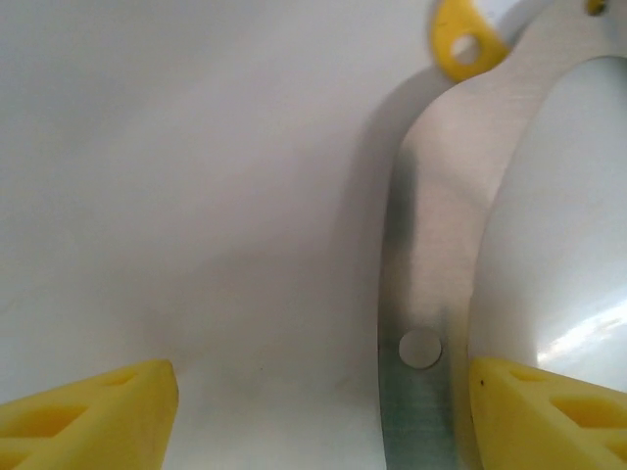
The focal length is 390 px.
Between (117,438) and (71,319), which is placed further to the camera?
(71,319)

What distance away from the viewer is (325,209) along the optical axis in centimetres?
9.0

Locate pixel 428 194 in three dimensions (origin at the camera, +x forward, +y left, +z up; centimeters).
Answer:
(8.0, -2.4, 0.8)

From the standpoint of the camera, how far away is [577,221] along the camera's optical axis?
0.274 feet

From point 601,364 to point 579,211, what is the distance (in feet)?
0.120

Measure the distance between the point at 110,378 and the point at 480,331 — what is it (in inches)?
3.28

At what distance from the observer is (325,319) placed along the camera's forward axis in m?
0.094

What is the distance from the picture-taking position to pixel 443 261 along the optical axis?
3.17 inches

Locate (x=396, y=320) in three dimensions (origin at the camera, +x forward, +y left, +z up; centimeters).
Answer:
(8.2, -1.7, -1.8)

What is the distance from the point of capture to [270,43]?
85mm

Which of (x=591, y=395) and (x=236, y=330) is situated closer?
(x=591, y=395)

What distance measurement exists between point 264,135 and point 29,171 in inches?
2.37

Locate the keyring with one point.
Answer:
(424, 284)

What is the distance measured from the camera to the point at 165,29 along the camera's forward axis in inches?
3.40

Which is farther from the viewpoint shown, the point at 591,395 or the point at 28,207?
the point at 28,207

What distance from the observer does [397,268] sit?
0.267ft

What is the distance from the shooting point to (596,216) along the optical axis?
0.272 feet

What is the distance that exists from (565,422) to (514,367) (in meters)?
0.019
